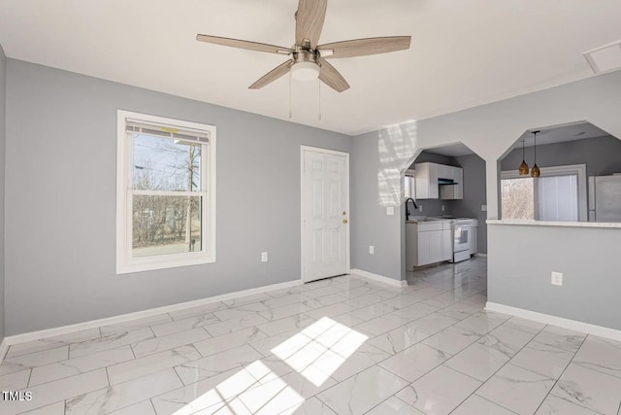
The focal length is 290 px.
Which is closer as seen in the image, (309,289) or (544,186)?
(309,289)

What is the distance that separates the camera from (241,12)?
1900 millimetres

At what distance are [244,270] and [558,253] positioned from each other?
3507 mm

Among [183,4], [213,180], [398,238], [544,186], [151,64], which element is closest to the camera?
[183,4]

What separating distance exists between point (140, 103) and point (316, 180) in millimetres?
2531

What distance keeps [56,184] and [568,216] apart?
7793mm

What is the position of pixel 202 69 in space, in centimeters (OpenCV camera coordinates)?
(-100, -128, 266)

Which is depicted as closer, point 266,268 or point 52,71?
point 52,71

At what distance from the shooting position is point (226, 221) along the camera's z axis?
11.9 ft

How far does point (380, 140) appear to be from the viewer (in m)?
4.59

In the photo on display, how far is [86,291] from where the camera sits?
2.75m

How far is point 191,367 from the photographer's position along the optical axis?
2117 millimetres

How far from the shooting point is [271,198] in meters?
4.05

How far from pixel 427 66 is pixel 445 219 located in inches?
175

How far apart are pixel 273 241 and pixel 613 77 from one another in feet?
12.9

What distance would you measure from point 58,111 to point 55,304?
177 cm

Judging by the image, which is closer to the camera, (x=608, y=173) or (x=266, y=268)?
(x=266, y=268)

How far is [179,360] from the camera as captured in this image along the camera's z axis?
223cm

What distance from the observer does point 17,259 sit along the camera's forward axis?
8.10 ft

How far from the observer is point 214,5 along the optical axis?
6.02 ft

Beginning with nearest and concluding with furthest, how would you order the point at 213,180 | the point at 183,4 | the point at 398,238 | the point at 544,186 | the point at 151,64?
the point at 183,4
the point at 151,64
the point at 213,180
the point at 398,238
the point at 544,186

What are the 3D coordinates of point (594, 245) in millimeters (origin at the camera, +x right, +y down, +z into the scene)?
(2670, 356, 2705)

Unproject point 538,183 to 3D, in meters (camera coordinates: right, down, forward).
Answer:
(4.67, -0.50, 5.91)
